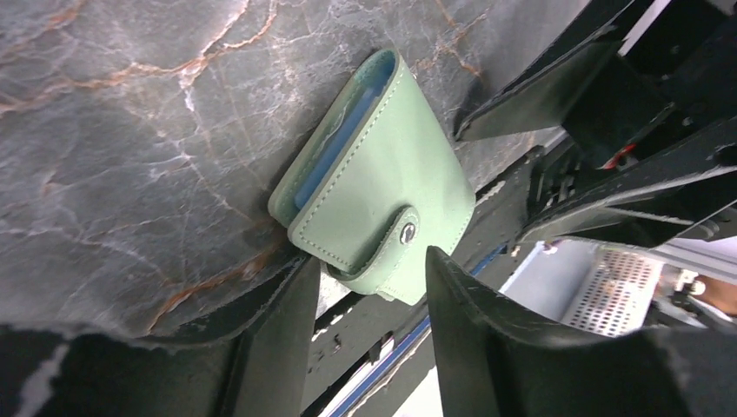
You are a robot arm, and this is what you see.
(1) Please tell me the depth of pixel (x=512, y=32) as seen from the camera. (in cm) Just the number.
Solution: 22.0
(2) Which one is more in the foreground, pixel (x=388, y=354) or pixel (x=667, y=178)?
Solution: pixel (x=667, y=178)
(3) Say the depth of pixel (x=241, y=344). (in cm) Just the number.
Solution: 6.4
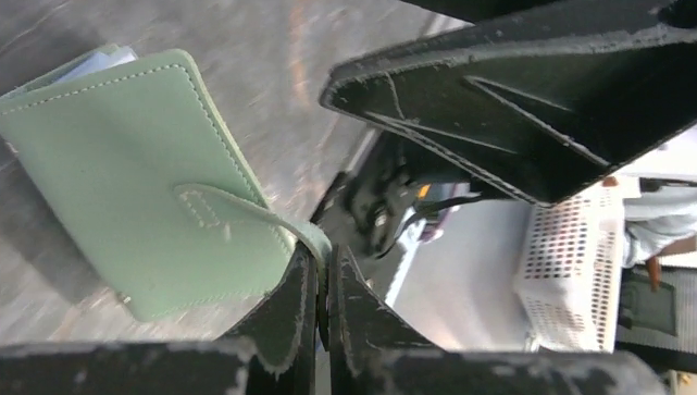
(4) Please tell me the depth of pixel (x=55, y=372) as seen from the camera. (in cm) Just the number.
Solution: 3.1
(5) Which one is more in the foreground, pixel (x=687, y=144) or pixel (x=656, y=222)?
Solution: pixel (x=687, y=144)
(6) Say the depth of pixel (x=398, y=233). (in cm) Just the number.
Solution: 42.4
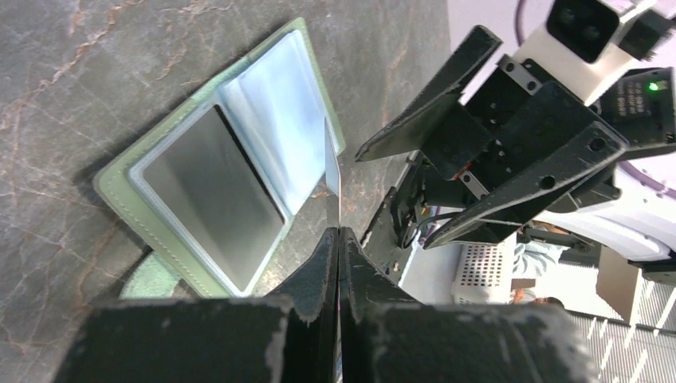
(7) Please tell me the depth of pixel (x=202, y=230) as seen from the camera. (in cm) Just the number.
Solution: 16.6
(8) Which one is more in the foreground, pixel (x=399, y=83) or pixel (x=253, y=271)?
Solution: pixel (x=253, y=271)
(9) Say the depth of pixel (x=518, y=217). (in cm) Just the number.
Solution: 23.1
